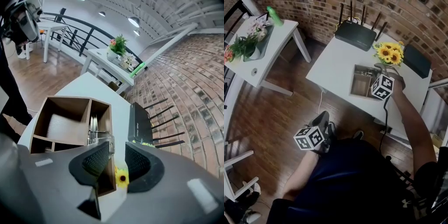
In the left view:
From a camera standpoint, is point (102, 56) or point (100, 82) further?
point (102, 56)

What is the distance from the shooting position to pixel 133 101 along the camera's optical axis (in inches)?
37.41

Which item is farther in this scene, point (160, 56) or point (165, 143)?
point (160, 56)

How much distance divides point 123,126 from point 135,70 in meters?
0.658

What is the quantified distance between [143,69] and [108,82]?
0.953 meters

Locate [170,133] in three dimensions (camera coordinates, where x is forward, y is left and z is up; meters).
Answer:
(0.314, -0.366, -0.144)

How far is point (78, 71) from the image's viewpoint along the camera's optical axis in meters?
1.311

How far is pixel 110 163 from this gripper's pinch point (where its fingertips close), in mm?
48

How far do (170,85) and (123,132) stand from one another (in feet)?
2.150

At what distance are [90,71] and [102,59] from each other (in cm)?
126.2

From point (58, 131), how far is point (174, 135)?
1.604ft

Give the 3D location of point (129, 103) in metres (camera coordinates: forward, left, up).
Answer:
(1.016, -0.288, 0.143)

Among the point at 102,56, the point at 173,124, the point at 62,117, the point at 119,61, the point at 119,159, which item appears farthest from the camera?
the point at 119,61

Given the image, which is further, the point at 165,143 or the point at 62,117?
the point at 165,143

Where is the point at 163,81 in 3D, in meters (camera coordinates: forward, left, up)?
(0.597, -0.589, 0.356)

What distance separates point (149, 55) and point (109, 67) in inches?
84.25

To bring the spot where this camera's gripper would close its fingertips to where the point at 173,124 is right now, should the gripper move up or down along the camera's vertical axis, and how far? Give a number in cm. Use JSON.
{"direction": "down", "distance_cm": 3.7}

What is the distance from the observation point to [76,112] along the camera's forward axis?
0.594 feet

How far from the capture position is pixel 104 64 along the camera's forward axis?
0.561 metres

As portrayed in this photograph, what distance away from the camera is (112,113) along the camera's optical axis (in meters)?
0.318

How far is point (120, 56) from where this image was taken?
0.580 metres

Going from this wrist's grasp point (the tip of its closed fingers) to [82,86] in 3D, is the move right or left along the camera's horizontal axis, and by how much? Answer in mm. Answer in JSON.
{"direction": "left", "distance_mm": 142}

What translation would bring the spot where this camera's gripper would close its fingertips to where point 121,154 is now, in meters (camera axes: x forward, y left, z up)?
(0.138, -0.035, -0.126)

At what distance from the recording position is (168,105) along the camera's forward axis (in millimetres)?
421

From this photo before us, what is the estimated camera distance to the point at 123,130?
0.307 m

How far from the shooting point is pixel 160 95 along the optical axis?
0.550m

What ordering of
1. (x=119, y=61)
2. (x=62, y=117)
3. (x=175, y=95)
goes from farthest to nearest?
(x=119, y=61) → (x=175, y=95) → (x=62, y=117)
